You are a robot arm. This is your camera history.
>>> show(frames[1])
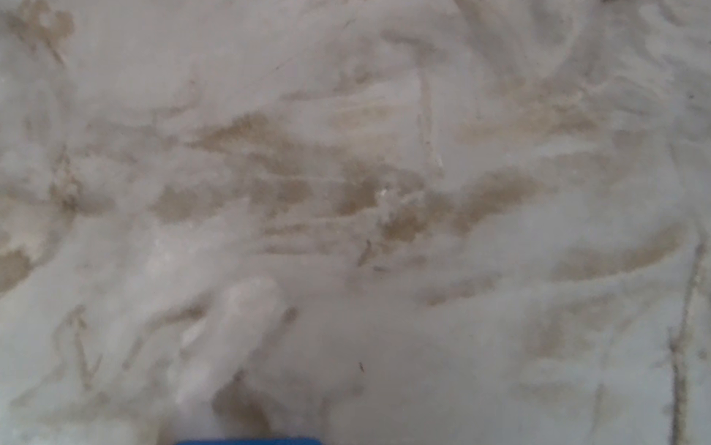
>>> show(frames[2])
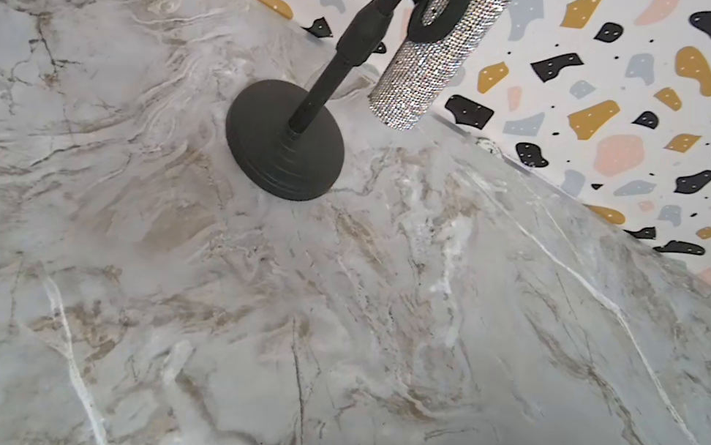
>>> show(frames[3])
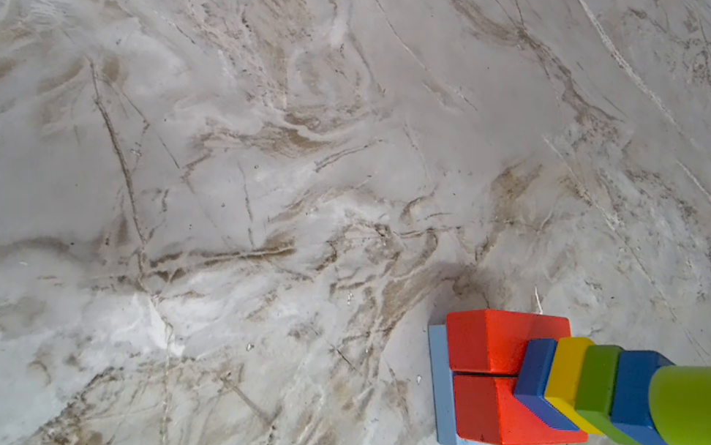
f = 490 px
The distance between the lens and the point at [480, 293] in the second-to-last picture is 51 centimetres.
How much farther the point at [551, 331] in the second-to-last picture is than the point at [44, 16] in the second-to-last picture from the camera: 18 centimetres.
